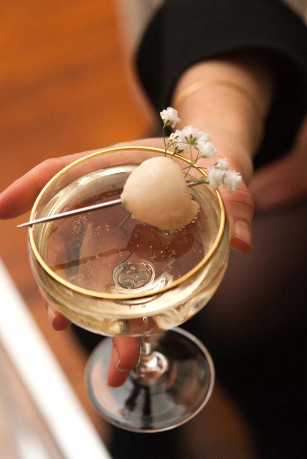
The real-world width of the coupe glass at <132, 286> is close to 9 centimetres.
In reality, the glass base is 8 centimetres wide.
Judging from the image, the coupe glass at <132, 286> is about 14 centimetres long.
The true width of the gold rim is 9 centimetres.
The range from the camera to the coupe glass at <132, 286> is 38 centimetres.
